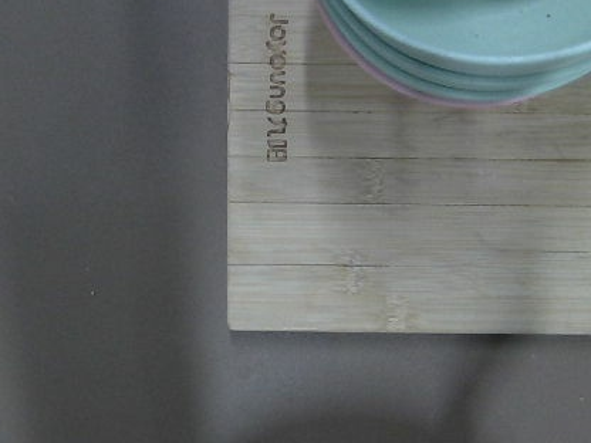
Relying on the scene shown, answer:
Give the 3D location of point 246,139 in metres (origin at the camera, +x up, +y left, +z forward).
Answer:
(0.040, 0.024, 0.325)

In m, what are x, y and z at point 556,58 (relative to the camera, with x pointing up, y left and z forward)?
(0.050, -0.079, 0.203)

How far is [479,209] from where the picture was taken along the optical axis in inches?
12.99

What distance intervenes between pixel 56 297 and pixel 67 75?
11.4 cm

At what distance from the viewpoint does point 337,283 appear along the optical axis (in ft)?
1.084

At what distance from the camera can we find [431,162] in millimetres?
328

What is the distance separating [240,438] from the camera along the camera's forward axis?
34.2 centimetres

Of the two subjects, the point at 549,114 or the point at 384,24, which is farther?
the point at 549,114

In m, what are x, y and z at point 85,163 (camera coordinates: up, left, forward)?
(0.029, 0.107, 0.333)

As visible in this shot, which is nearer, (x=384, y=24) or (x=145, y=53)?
(x=384, y=24)

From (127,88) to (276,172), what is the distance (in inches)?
3.44

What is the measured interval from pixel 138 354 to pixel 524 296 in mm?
199

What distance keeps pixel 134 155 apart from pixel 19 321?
0.347 feet

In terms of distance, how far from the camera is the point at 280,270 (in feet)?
1.081

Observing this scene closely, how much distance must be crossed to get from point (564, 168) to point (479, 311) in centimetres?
8.3

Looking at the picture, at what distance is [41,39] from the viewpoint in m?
0.329

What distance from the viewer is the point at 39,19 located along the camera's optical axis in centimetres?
32.9

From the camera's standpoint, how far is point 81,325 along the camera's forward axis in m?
0.338

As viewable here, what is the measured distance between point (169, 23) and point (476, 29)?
6.00 inches

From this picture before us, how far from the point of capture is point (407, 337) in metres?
0.340

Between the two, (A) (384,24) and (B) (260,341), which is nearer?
(A) (384,24)
